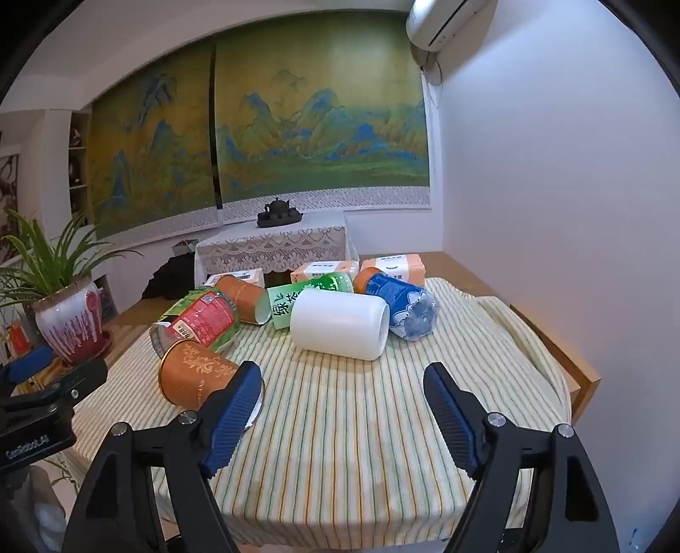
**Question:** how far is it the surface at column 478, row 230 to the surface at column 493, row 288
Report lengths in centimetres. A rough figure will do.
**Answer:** 33

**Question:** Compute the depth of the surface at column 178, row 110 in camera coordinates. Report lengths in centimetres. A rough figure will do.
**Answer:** 131

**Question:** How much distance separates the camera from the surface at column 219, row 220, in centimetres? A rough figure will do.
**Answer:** 169

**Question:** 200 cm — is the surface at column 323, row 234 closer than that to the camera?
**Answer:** Yes

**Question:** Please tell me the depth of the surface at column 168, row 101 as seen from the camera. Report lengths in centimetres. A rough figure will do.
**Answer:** 126

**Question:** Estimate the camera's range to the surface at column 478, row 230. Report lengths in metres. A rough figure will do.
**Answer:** 1.26

